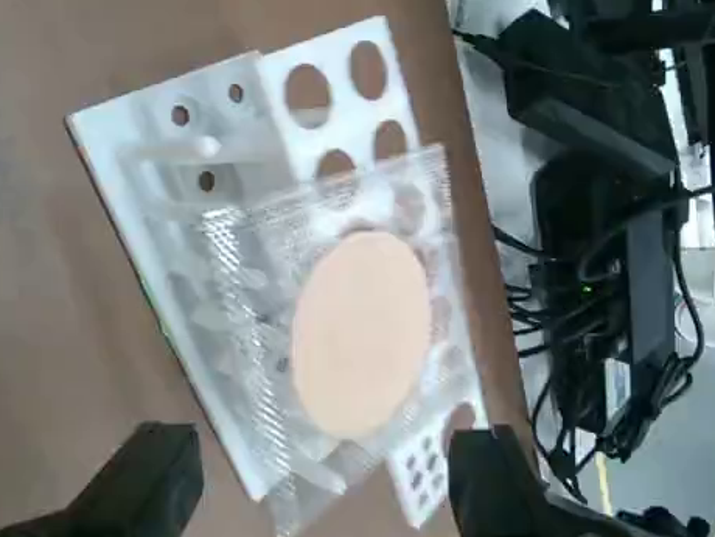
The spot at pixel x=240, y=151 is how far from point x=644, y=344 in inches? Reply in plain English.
It comes to 18.1 inches.
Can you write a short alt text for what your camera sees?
A robot gripper is over a brown table holding white pieces with holes and a clear bag with a beige oval in it, with black cables off to the side.
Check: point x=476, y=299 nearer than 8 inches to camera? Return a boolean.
False
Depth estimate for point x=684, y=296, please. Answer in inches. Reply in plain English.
24.1 inches or so.
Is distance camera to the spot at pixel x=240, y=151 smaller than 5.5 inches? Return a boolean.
False
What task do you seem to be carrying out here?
I seem to be handling or reaching for a clear plastic bag with a beige oval item in it.
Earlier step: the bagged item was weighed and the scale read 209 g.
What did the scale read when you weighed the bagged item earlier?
The scale read 209 g.
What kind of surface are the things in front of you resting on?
A plain brown tabletop
